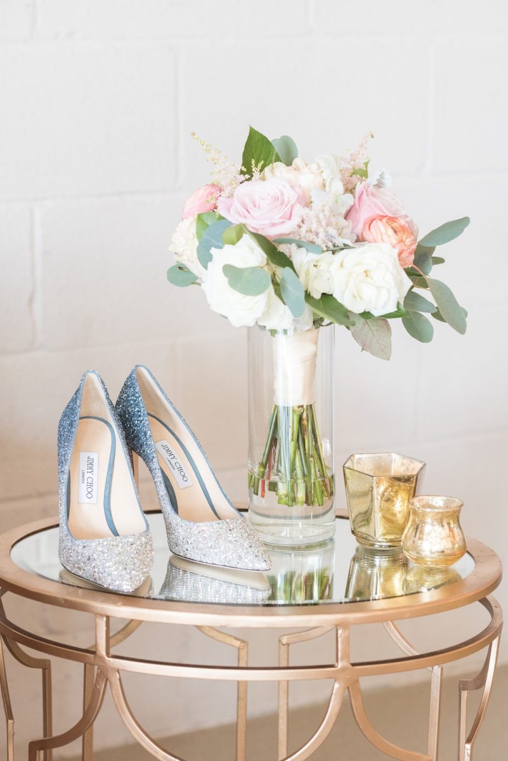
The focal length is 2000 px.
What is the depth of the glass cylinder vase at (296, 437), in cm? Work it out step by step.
Edges: (292, 332), (290, 548)
True size across the line of sight ≈ 24.9 cm
Size in pixels = √((292 − 290)² + (548 − 332)²) = 216 px
Depth = focal length × true size ÷ size in pixels = 2000 × 24.9 ÷ 216 = 230.6 cm
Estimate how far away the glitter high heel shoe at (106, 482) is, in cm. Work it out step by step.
Edges: (99, 376), (104, 589)
True size across the line of sight ≈ 24.5 cm
Size in pixels = √((104 − 99)² + (589 − 376)²) = 213 px
Depth = focal length × true size ÷ size in pixels = 2000 × 24.5 ÷ 213 = 230.0 cm
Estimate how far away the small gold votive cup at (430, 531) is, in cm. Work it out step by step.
Edges: (434, 495), (434, 567)
True size across the line of sight ≈ 8.0 cm
Size in pixels = 567 − 495 = 72 px
Depth = focal length × true size ÷ size in pixels = 2000 × 8.0 ÷ 72 = 222.2 cm
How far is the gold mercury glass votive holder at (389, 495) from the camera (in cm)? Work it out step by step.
Edges: (385, 453), (385, 549)
True size across the line of sight ≈ 11.1 cm
Size in pixels = 549 − 453 = 96 px
Depth = focal length × true size ÷ size in pixels = 2000 × 11.1 ÷ 96 = 231.2 cm
